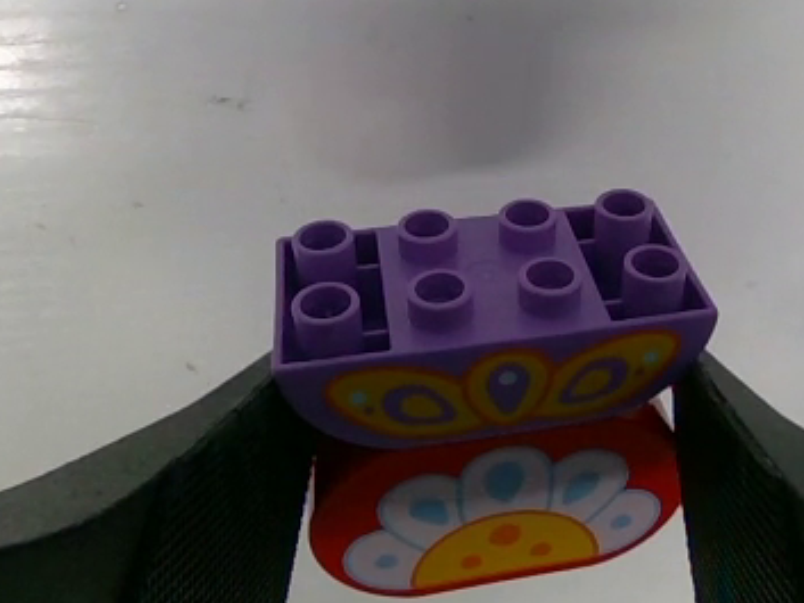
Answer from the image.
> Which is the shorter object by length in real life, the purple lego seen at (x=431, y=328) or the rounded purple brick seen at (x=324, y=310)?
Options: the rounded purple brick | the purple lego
the rounded purple brick
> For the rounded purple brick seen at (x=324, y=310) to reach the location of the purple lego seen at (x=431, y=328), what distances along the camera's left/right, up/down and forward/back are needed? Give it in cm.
Right 1.6 centimetres, then down 0.2 centimetres, then back 0.5 centimetres
